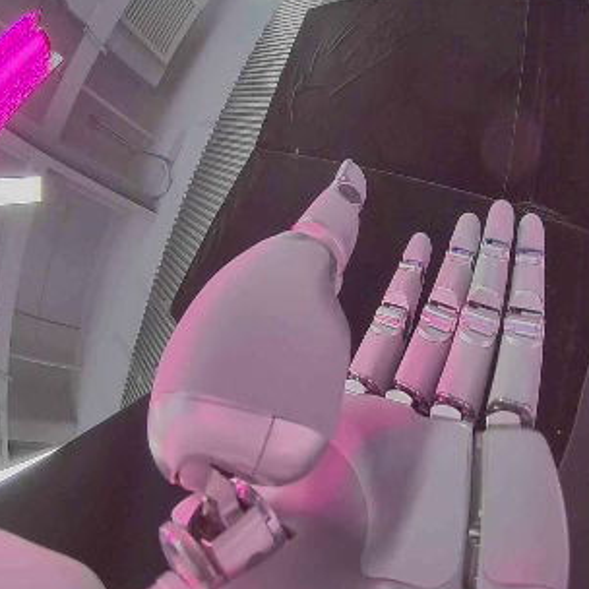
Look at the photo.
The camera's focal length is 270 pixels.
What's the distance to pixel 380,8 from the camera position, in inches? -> Depth: 32.0 inches.
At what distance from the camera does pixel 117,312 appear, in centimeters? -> Roughly 154.9 centimeters from the viewpoint.
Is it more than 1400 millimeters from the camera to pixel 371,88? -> No.
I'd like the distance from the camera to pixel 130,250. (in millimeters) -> It's 1575 millimeters away.
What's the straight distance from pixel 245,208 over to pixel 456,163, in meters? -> It's about 0.802 meters.
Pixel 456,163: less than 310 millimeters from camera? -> No.
